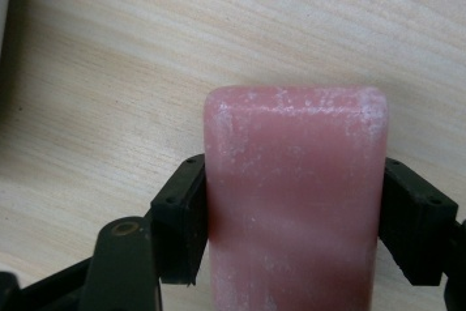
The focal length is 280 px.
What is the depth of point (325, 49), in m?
0.098
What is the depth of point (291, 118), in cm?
6.7
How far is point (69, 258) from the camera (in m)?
0.127
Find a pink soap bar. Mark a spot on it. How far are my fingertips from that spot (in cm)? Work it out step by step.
Where the fingertips would meet: pixel (288, 173), depth ~ 11.2 cm
Pink soap bar: pixel (295, 137), depth ~ 6.7 cm
Forward = object depth - fingertip depth = 6.7 - 11.2 = -4.5 cm
Right of the fingertips ~ -0.2 cm
Down from the fingertips ~ -1.1 cm
Total distance = sqrt(forward**2 + right**2 + down**2) = sqrt((-4.5)**2 + (-0.2)**2 + (-1.1)**2) = 4.6 cm
